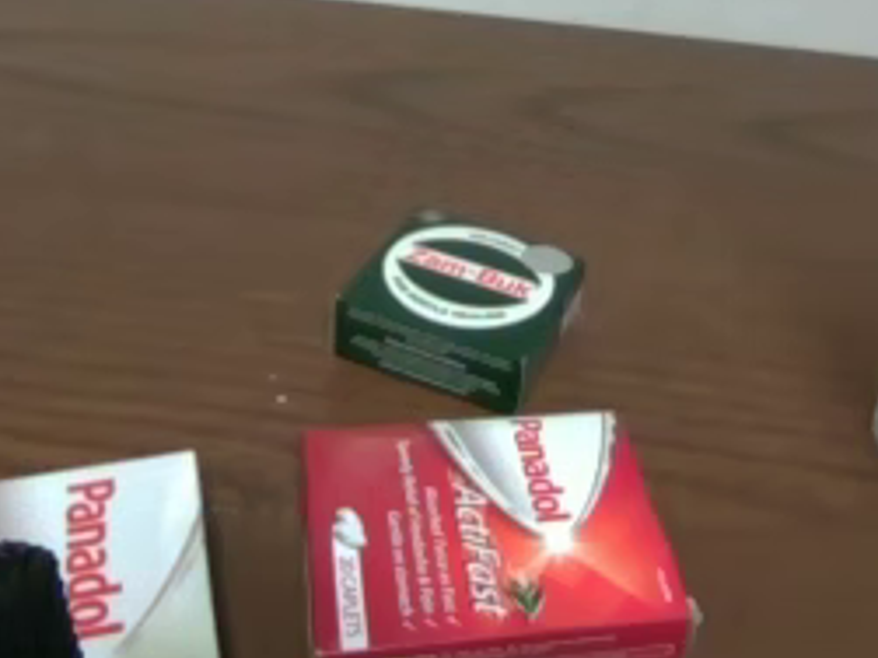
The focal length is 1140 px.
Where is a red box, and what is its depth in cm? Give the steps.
Position in the image: (498, 600)
Edges: (311, 582), (670, 552)
Size in the image = √((670 − 311)² + (582 − 552)²) = 360 px
Actual size ≈ 8.5 cm
Depth = focal length × actual size ÷ size in the image = 1140 × 8.5 ÷ 360 = 26.9 cm
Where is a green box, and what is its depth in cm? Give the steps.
Position in the image: (452, 313)
Edges: (358, 270), (553, 338)
Size in the image = √((553 − 358)² + (338 − 270)²) = 207 px
Actual size ≈ 6.7 cm
Depth = focal length × actual size ÷ size in the image = 1140 × 6.7 ÷ 207 = 36.9 cm
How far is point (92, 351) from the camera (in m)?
0.354
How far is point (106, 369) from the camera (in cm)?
34.9
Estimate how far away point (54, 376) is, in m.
0.342
